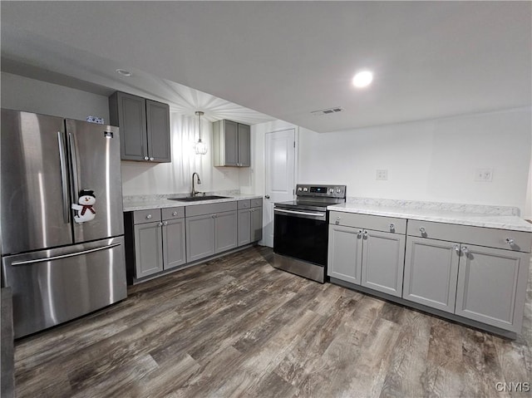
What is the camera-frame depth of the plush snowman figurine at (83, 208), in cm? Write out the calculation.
Edges: (83, 189), (83, 223)
Actual span parallel to the image plane ≈ 28.3 cm
Span in the image = 223 - 189 = 34 px
Focal length ≈ 220 px
Distance = focal length * actual span / span in the image = 220 * 28.3 / 34 = 183.1 cm
